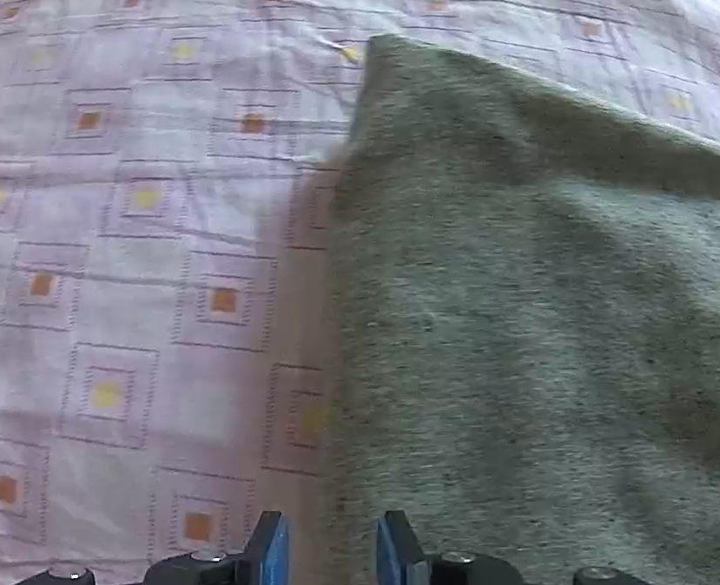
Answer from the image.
[INFO] the surface at <594, 61> farther than the surface at <489, 338> by (millimetres): 108
[INFO] lens-to-surface at <191, 367> distance (millimetres): 230
[INFO] camera depth of the surface at <594, 508> (millimetres): 161
[INFO] viewer distance to the surface at <287, 41> (millimetres): 289
